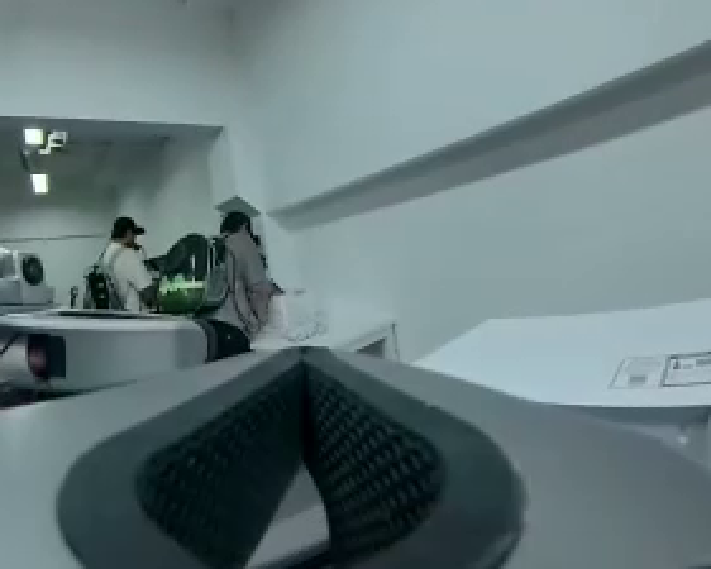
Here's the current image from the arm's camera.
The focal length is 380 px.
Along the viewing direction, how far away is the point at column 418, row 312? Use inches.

About 76.5in

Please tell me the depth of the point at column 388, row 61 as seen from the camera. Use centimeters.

About 150.8cm

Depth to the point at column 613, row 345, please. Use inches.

About 16.3in

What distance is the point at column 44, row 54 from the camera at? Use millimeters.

About 1561mm

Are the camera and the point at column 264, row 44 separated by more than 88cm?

Yep

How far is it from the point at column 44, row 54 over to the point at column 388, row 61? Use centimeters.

About 207.2cm

